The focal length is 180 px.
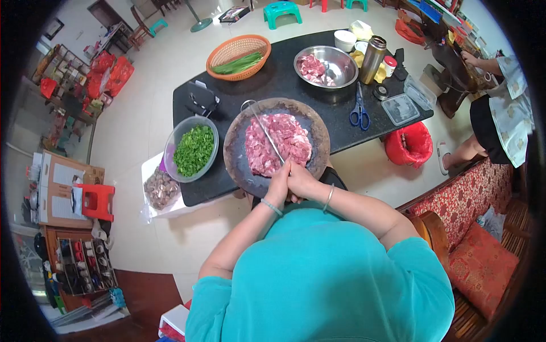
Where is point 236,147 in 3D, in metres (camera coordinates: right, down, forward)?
(-0.116, -0.084, 0.544)

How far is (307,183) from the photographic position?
0.37m

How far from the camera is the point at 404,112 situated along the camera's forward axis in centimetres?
50.7

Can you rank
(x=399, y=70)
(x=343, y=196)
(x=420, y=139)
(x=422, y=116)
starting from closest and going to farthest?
1. (x=343, y=196)
2. (x=422, y=116)
3. (x=399, y=70)
4. (x=420, y=139)

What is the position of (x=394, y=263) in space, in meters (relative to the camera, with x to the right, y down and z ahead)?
(0.166, 0.123, 0.172)

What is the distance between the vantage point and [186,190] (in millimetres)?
598

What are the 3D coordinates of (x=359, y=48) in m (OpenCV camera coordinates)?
(0.368, -0.533, 0.534)

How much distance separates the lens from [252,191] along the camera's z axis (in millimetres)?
510

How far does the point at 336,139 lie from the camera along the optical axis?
540 mm

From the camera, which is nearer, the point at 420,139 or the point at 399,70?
the point at 399,70

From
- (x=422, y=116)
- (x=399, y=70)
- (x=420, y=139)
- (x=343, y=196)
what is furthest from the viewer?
(x=420, y=139)

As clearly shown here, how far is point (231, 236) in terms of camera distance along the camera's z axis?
1.117ft

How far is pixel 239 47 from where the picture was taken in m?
0.66

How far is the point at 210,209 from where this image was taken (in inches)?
42.37

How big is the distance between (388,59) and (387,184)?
70.8 cm

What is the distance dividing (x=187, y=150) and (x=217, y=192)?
186 millimetres

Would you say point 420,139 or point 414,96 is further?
point 420,139

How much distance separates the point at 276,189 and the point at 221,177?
10.90 inches

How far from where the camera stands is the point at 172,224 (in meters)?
1.13

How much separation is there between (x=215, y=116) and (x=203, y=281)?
58.8 cm

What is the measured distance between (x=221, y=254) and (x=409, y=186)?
3.524ft

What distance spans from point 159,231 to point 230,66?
132.4 cm
